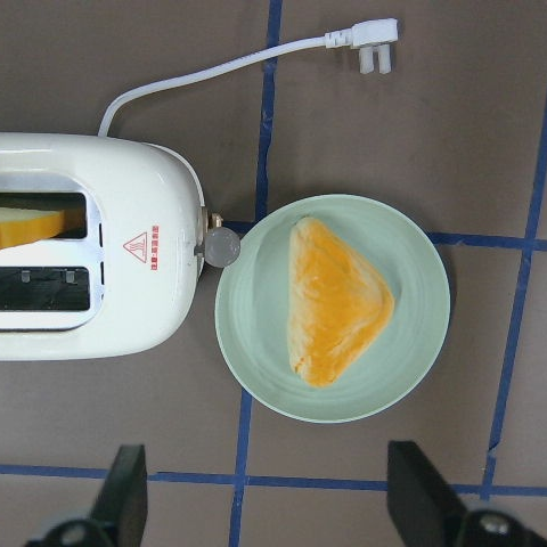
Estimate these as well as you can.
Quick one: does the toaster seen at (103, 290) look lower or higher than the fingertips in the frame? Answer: Higher
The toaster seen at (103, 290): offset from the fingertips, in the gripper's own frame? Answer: 3.3 inches left, 1.3 inches up, 5.9 inches forward
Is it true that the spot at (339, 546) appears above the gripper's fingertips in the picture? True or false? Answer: False
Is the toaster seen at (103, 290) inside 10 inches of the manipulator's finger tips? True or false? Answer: True
